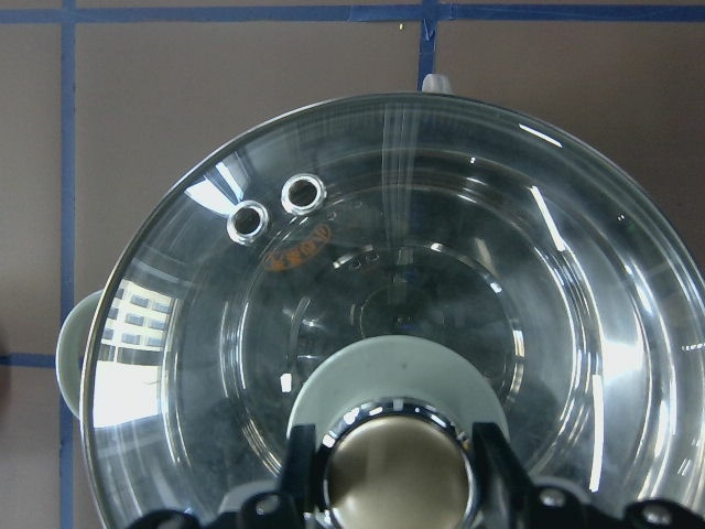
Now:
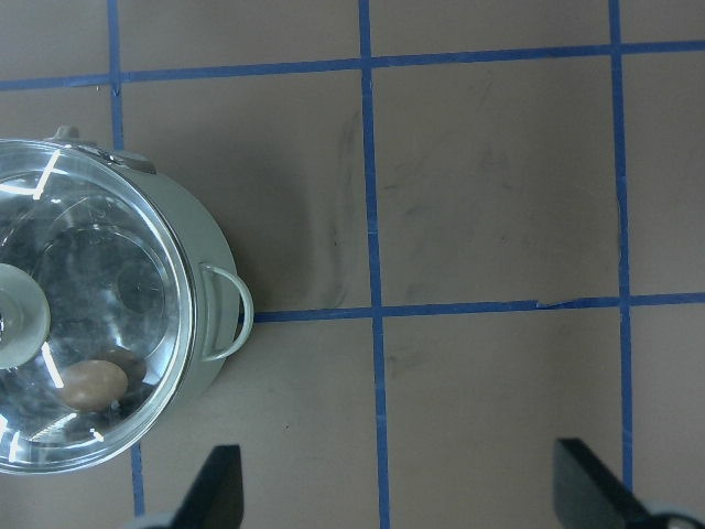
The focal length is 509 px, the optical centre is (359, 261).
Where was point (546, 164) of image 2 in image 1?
out of view
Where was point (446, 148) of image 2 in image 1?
out of view
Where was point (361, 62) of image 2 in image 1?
out of view
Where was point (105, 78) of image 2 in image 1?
[413, 12]
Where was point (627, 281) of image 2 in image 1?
out of view
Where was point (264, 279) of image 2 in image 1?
hidden
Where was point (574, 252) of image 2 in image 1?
out of view
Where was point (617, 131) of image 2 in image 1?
out of view
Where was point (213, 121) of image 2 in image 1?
[577, 89]
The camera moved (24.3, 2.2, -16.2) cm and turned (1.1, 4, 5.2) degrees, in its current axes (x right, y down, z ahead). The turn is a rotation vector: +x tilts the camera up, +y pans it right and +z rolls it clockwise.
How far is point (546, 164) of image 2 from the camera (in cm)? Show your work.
Match in image 1: out of view, so can't triangulate
Estimated depth ~ 48.3 cm
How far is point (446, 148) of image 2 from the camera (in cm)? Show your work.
Match in image 1: out of view, so can't triangulate
Estimated depth ~ 48.4 cm
